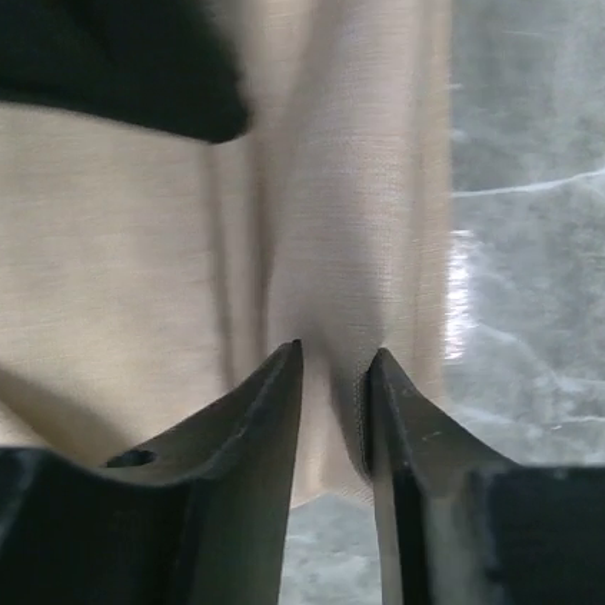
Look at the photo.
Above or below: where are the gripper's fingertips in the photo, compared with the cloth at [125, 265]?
below

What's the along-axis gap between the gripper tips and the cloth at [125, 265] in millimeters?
~28mm

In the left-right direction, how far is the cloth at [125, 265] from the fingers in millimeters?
left: 62mm

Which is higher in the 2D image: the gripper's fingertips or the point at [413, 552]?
the gripper's fingertips

